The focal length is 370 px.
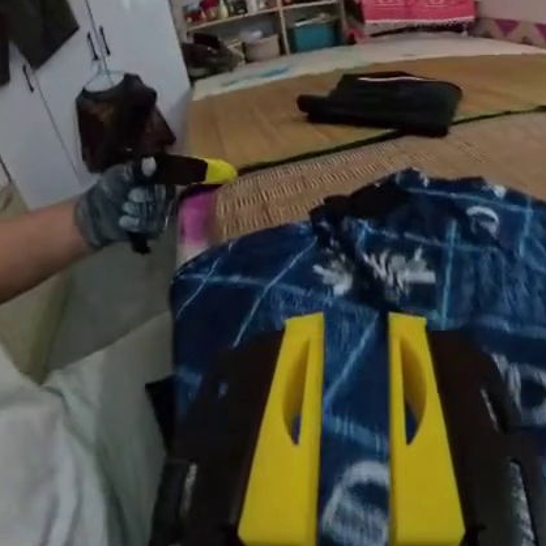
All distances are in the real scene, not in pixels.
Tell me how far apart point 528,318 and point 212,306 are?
0.950ft

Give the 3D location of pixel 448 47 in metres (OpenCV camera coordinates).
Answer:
(0.853, -1.230, 1.628)

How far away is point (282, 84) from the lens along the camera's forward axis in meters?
1.285

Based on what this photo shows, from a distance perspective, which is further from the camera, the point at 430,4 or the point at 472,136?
the point at 430,4

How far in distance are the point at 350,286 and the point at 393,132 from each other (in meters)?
0.434

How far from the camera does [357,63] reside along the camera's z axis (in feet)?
4.785

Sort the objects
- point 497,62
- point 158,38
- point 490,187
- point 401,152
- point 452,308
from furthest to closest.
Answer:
1. point 158,38
2. point 497,62
3. point 401,152
4. point 490,187
5. point 452,308

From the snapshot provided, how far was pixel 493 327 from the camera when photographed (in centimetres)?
25.0

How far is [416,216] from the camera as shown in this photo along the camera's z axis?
38.6 cm

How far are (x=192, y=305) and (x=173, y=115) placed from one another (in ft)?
6.902

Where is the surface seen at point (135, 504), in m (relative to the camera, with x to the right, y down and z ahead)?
(-0.166, 0.246, 0.353)

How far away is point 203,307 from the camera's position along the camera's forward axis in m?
0.370

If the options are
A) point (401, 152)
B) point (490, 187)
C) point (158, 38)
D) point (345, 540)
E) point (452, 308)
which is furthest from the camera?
point (158, 38)

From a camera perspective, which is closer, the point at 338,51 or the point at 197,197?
the point at 197,197

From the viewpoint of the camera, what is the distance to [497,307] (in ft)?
0.864

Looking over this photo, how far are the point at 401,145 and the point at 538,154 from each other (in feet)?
0.762

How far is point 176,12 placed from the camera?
6.650ft

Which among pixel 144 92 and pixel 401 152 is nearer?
pixel 401 152

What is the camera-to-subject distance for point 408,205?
0.404 m

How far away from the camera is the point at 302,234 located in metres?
0.420

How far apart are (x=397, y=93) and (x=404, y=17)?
198.3 centimetres

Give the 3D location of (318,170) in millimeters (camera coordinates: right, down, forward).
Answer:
(66, -162, 574)

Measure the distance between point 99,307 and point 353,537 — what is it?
6.607 feet
